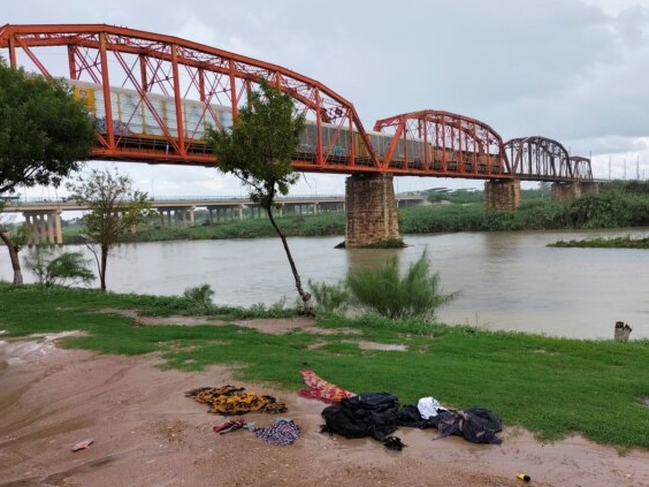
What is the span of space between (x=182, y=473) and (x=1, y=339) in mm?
7912

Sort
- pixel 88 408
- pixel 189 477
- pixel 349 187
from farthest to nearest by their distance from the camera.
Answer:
pixel 349 187 > pixel 88 408 > pixel 189 477

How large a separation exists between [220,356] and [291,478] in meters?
4.32

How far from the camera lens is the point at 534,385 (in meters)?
6.72

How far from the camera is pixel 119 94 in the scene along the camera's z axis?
3073 centimetres

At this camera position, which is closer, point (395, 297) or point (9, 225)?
point (395, 297)

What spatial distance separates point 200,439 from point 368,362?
3.31 metres

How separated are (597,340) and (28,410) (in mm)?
10066

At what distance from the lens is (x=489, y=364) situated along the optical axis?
8067 mm

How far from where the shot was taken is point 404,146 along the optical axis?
62.1 metres

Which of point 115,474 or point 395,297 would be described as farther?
point 395,297

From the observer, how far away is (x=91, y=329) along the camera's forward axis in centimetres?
1141

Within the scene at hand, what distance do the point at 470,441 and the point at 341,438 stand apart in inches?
48.8

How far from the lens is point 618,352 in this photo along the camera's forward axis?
8.94 meters

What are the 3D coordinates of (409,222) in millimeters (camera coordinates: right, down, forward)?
(12369, -3033, 78757)

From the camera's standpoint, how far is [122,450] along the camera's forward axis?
5218 millimetres

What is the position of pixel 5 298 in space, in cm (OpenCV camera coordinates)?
(-1008, 174, 1667)

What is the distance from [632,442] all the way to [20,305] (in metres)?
15.2

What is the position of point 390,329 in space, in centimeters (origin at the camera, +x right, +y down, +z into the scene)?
(138, 180, 1123)

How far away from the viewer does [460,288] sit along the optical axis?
2322 cm

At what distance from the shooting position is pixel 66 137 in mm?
13823

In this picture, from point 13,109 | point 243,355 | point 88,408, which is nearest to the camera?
point 88,408

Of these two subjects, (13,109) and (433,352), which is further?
(13,109)
